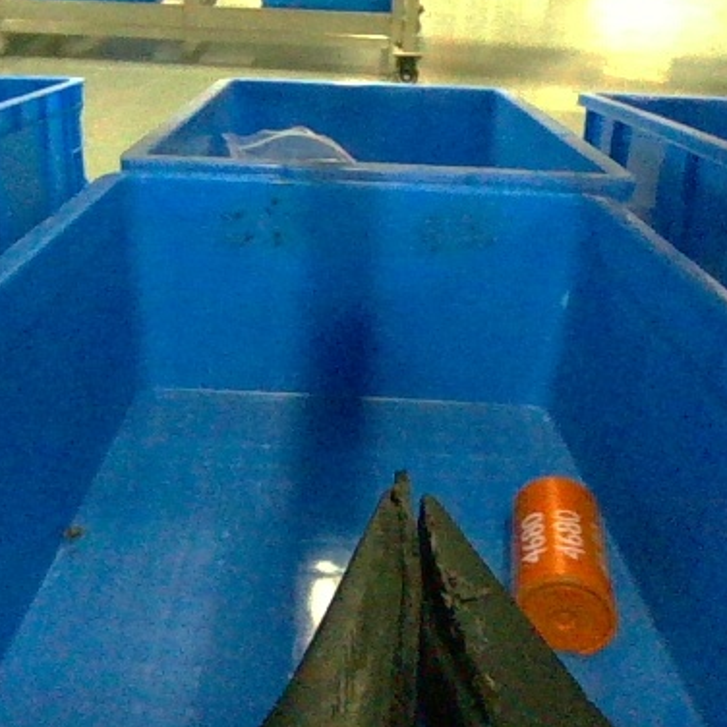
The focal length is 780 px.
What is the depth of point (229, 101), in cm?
90.0
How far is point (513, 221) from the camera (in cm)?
50.0
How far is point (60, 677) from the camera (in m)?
0.34
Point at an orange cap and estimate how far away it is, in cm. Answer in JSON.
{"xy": [565, 563], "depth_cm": 34.7}
